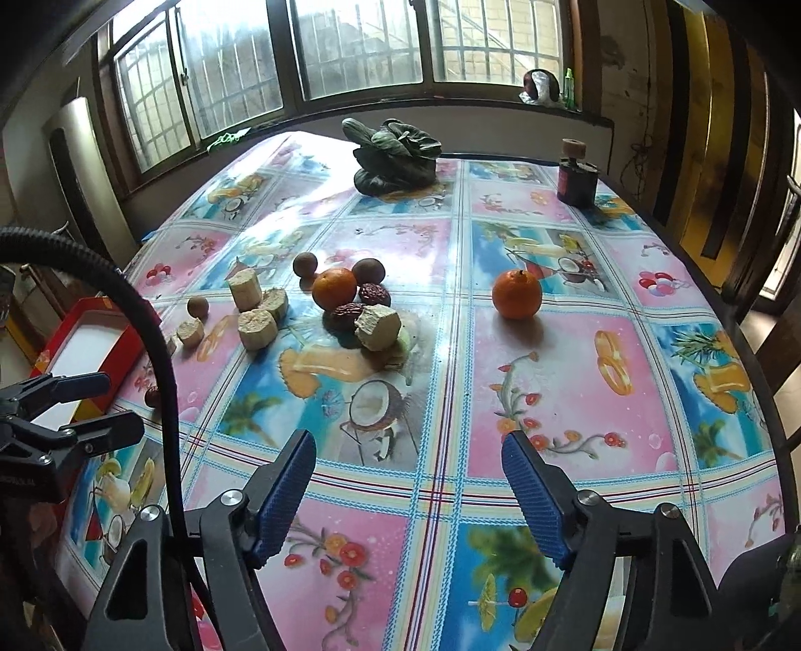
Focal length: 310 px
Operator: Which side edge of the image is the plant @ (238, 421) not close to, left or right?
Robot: right
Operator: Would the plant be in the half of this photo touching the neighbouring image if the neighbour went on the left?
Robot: yes
